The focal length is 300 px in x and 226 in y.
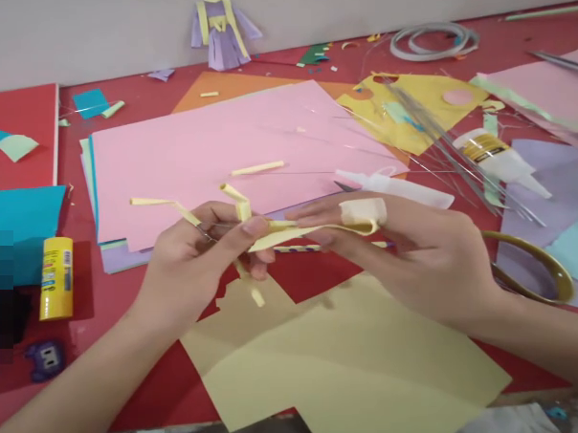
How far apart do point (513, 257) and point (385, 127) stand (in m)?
0.205

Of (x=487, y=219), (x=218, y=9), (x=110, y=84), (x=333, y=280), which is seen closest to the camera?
(x=333, y=280)

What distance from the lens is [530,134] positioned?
1.191ft

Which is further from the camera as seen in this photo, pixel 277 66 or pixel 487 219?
pixel 277 66

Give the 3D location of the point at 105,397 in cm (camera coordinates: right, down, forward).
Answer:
(-11.6, 15.3, 17.4)

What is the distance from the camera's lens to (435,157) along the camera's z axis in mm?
342

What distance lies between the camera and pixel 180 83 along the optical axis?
15.77 inches

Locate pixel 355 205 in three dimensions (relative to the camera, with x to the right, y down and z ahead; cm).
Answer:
(3.4, -0.8, 17.1)

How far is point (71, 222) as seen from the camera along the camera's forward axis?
0.290 meters

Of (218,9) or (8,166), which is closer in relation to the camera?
(8,166)

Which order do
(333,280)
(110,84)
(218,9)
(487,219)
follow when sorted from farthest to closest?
(110,84) → (218,9) → (487,219) → (333,280)

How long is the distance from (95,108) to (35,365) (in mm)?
403

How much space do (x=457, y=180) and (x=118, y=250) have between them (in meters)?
0.345

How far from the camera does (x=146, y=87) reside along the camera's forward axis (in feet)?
1.299

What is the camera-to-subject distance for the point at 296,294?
0.851ft

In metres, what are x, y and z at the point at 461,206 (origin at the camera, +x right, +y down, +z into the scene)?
(0.156, -0.013, 0.318)

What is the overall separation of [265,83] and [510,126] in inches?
11.16

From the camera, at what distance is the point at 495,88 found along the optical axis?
0.391 metres

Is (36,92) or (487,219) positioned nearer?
(487,219)

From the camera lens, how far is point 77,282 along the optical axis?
0.258 m

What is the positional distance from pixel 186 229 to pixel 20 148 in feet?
1.057

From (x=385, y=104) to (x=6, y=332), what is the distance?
1.607 feet

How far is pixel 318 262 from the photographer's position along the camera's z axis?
26.5 cm
